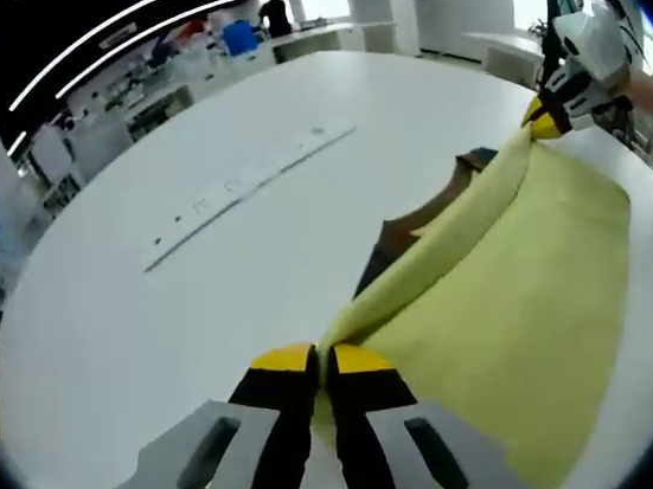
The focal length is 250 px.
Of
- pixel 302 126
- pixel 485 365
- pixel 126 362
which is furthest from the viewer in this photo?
pixel 302 126

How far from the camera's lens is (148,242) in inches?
8.97

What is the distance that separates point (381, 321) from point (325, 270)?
5.7cm

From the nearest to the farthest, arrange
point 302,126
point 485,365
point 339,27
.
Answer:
point 485,365 → point 302,126 → point 339,27

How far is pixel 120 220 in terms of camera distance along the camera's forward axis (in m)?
0.278

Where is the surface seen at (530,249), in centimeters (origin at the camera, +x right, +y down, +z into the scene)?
(14.3, 0.4, 13.4)

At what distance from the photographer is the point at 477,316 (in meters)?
0.115

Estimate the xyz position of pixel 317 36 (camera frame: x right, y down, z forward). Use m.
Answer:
(-0.086, -2.289, 2.069)

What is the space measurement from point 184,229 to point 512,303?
0.919 ft

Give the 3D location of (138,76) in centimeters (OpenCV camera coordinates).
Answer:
(-402.4, -359.3, 331.3)

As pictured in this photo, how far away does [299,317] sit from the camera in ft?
0.493

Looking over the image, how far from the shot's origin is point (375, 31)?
2733 mm

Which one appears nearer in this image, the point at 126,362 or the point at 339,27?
the point at 126,362

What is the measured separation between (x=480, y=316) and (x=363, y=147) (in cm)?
20.4

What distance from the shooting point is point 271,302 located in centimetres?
16.1

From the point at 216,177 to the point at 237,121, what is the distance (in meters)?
0.177

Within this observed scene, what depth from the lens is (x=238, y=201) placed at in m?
0.235

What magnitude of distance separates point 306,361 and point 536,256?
0.164 metres

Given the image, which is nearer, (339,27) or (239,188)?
(239,188)

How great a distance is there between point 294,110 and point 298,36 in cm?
245.9

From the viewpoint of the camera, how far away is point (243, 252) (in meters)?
0.192

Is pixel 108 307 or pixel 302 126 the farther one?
pixel 302 126

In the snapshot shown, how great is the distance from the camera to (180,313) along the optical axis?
16.7cm
